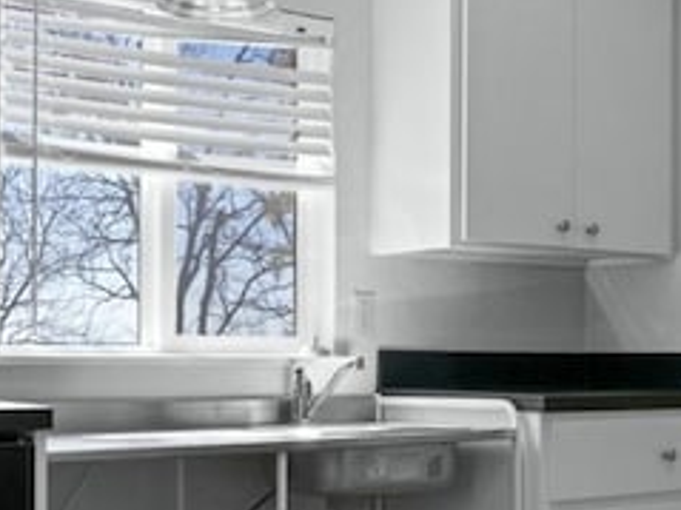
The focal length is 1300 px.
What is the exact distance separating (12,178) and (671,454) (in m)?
1.64

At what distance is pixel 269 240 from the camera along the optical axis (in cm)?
331

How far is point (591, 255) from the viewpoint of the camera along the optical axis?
11.4 ft

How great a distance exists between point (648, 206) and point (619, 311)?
0.37m

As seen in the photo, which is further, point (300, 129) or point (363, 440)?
point (300, 129)

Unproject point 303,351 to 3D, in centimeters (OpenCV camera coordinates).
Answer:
(-9, 24, 325)

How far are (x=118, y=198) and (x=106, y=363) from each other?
16.6 inches

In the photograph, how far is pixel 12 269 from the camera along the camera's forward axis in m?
2.90

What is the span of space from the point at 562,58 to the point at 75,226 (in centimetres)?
129

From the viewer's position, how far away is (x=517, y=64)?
10.6 ft

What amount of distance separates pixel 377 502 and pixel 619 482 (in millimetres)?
633

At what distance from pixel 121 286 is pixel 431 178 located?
79 cm

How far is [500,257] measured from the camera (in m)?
3.52

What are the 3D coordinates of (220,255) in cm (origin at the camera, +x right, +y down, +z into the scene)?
(-30, 0, 323)

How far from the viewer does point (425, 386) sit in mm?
3389

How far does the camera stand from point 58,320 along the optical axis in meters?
2.98

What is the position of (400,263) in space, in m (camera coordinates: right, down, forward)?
(0.16, 0.02, 3.40)

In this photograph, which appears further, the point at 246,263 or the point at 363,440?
the point at 246,263

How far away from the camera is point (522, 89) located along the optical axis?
128 inches

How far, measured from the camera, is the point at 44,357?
279 centimetres

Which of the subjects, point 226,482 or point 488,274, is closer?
point 226,482
